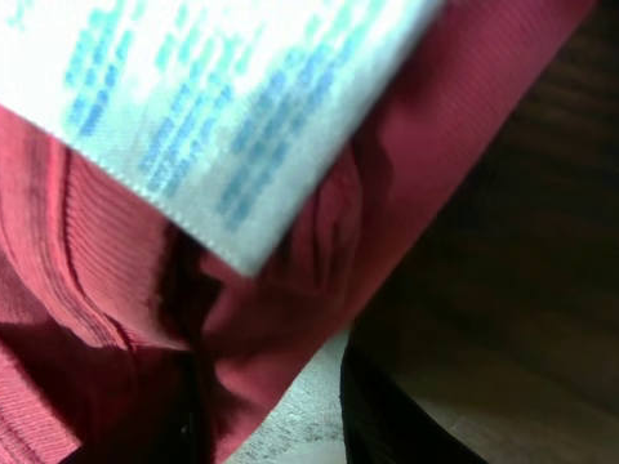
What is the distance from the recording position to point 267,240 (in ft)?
0.22

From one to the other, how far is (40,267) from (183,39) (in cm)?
5.1

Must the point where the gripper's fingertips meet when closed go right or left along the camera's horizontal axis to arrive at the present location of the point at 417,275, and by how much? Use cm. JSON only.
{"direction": "right", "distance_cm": 3.1}

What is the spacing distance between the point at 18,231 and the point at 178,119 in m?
0.04

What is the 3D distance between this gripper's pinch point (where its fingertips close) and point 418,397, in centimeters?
3.4

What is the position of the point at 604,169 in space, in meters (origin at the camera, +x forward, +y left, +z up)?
(0.077, -0.050, 0.011)

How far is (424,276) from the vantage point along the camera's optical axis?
3.44 inches

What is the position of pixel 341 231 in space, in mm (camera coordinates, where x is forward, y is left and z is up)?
(72, -5, 0)

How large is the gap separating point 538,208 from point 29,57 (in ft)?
0.29

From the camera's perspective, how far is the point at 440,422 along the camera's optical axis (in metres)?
0.10

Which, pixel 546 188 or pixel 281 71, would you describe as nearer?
pixel 281 71

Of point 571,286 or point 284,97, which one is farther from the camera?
point 571,286

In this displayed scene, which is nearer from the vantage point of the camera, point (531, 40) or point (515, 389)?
point (531, 40)

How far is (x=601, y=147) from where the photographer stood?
7.6 cm

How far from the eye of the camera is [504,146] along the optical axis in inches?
3.10

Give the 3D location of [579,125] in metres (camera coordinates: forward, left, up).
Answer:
(0.076, -0.046, 0.018)

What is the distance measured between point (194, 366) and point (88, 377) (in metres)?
0.03

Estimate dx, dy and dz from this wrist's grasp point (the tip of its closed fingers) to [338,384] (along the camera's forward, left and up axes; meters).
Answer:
(0.004, -0.016, -0.001)

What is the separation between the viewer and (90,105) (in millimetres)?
59

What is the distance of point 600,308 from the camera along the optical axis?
8.3cm

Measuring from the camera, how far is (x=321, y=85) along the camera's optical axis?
59mm

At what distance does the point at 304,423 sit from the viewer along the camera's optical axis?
0.339ft

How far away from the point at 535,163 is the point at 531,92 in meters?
0.01
